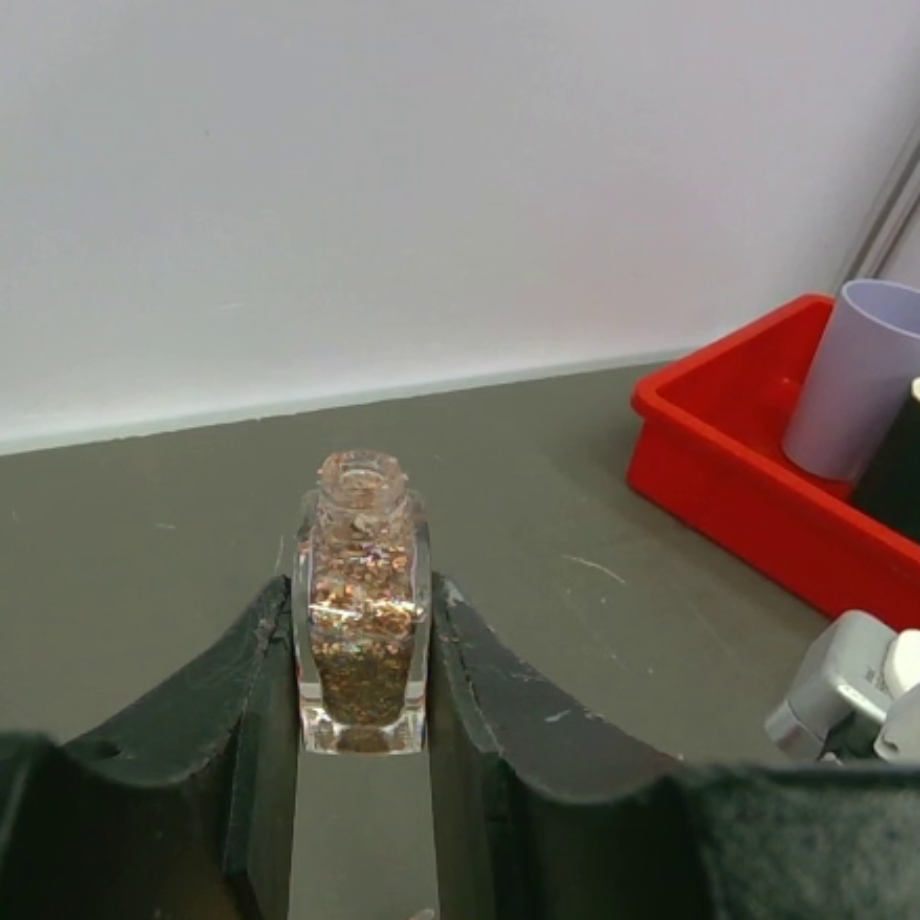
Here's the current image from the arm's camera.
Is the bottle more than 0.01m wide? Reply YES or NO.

YES.

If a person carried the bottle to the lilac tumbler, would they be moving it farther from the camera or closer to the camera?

Farther.

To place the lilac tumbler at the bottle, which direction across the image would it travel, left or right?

Left.

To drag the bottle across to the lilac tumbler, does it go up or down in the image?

Up.

